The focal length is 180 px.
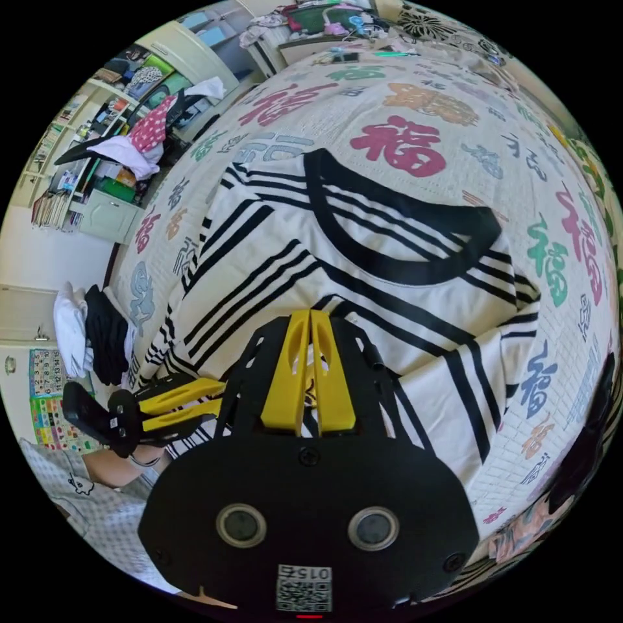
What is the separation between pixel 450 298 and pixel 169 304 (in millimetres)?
379

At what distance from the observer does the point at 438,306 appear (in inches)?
5.55

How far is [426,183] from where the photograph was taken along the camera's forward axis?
5.74 inches

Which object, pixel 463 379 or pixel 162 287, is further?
pixel 162 287

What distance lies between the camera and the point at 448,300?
138 mm

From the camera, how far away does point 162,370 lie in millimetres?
265

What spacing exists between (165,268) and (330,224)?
30.1 cm

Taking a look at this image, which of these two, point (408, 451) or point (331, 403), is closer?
point (408, 451)

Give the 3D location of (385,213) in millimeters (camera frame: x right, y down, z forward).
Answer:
(79, -105, 160)

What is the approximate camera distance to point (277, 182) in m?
0.188

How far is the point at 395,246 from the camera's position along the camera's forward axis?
0.156 m

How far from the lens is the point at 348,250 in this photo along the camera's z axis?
6.62 inches

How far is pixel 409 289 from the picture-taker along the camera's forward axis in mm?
150

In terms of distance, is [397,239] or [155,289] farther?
[155,289]

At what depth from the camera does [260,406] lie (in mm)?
64

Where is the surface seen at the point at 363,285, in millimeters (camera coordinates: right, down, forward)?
(51, -29, 164)

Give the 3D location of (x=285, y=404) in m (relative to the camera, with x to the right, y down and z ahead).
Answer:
(-0.009, 0.034, 0.065)

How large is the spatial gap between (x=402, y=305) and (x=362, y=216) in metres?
0.098

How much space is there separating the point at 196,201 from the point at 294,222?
21.7cm

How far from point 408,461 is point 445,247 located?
0.181 m

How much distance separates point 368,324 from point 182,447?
0.395m

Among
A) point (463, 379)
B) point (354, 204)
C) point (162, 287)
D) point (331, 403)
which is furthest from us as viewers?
point (162, 287)

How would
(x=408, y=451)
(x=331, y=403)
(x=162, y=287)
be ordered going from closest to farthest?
(x=408, y=451) < (x=331, y=403) < (x=162, y=287)
